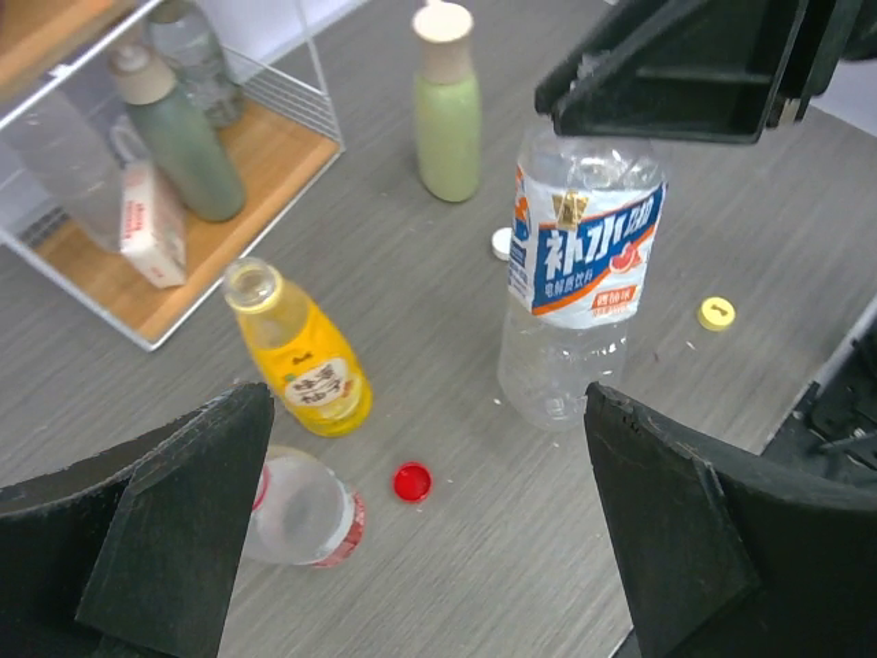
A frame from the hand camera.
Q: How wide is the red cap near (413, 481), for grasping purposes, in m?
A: 0.033
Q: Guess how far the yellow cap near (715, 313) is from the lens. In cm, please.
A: 49.1
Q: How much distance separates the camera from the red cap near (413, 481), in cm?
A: 44.2
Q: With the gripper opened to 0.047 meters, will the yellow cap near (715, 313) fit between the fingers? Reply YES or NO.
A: YES
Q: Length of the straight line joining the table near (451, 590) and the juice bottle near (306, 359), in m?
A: 0.215
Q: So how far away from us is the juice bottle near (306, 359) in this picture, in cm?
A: 33.9
